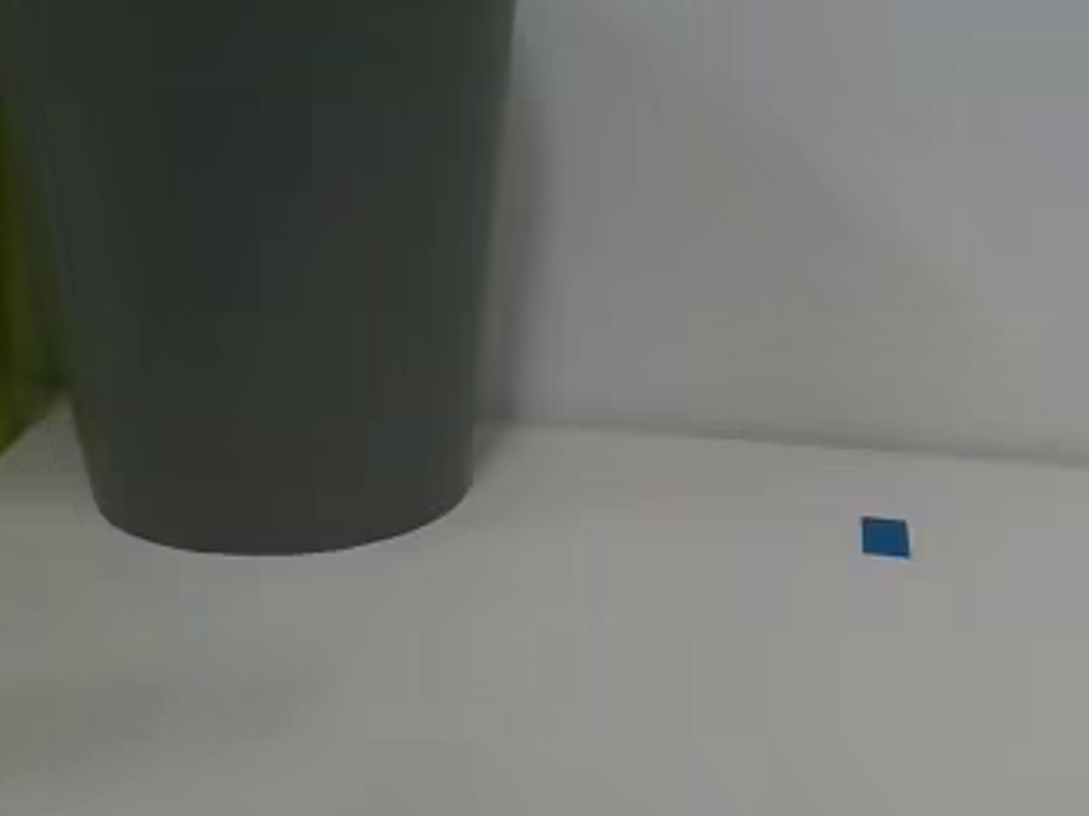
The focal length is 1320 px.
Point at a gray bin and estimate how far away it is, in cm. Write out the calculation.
Pixel: (258, 204)
Edges: (31, 213), (483, 238)
Apparent size = √((483 - 31)² + (238 - 213)²) = 453 px
Actual size ≈ 16.8 cm
Depth = focal length × actual size / apparent size = 1320 × 16.8 / 453 = 49.0 cm
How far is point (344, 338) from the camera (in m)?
0.482
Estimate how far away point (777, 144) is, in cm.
58.8
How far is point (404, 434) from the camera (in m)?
0.516
